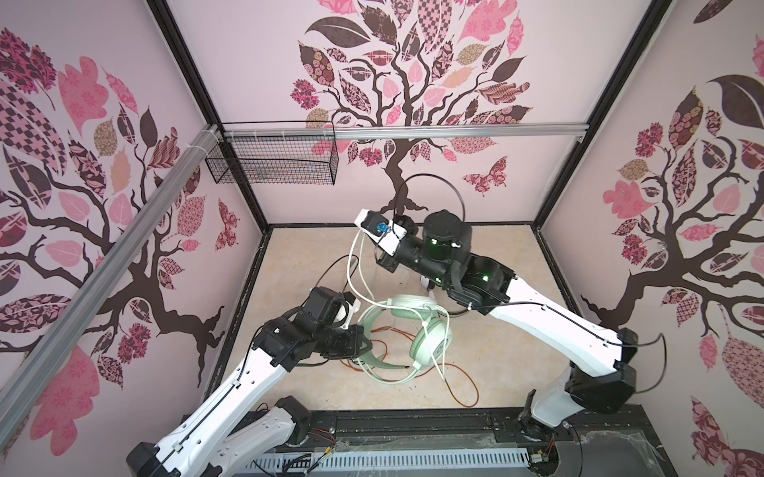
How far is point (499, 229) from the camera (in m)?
1.195
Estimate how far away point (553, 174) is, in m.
1.112
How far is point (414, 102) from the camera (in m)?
0.888
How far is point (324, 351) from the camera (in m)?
0.583
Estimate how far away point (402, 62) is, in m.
0.801
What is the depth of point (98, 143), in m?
0.558
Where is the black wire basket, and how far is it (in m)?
(268, 153), 0.962 m
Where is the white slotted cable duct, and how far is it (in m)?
(387, 460), 0.718 m
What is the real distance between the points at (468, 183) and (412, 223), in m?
0.700
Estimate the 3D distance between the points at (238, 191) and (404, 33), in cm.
76.7
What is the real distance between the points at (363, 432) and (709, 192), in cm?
97.0
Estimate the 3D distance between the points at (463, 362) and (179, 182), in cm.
92.1
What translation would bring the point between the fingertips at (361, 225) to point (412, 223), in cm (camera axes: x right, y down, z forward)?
9.8, 0.1, -4.9
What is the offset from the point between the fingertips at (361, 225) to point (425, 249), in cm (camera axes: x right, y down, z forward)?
11.1, 4.8, -13.4
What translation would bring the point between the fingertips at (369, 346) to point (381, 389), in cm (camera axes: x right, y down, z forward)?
2.7, 16.2, 11.6
